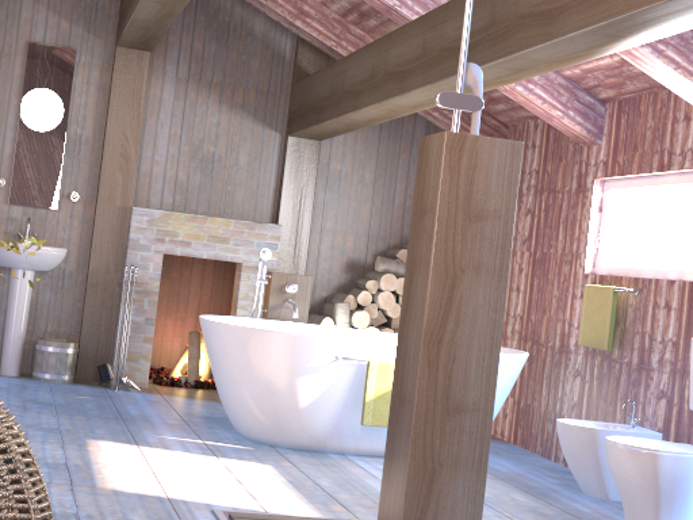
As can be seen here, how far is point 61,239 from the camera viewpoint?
872 centimetres

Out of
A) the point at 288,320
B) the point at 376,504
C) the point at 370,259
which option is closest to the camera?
the point at 376,504

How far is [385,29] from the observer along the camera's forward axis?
27.1ft

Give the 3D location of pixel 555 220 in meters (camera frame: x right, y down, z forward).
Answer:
(1.36, -0.26, 7.90)

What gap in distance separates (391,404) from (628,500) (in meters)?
2.06

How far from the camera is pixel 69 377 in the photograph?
8401 millimetres

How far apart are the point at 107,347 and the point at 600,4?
5409mm

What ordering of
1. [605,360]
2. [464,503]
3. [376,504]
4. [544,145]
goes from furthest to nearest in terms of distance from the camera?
[544,145], [605,360], [376,504], [464,503]

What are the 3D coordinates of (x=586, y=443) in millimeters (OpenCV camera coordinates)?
(1218, 931, 6228)

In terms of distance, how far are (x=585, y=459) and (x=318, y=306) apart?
3.40 metres

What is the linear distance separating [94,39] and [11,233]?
1.55m

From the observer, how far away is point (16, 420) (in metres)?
6.47

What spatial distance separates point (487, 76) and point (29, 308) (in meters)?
4.30

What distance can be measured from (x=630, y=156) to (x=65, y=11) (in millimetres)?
4246

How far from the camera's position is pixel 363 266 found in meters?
9.35

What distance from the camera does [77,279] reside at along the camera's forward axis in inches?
345

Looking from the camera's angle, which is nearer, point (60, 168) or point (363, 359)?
point (363, 359)

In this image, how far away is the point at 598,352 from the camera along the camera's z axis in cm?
712

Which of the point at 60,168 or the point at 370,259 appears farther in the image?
the point at 370,259

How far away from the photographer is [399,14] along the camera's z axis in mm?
7087

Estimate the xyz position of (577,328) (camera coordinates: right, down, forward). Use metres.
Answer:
(1.40, 0.41, 7.42)

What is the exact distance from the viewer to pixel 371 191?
30.7ft

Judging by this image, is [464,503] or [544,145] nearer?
[464,503]
